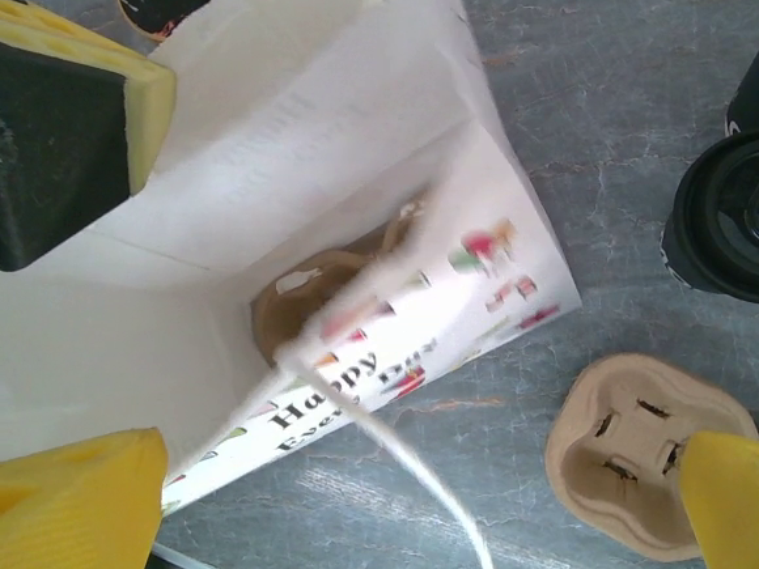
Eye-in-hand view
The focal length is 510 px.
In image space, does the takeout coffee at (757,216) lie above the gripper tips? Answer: yes
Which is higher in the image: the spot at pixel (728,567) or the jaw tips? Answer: the jaw tips
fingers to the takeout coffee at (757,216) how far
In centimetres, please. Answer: 22.2 cm
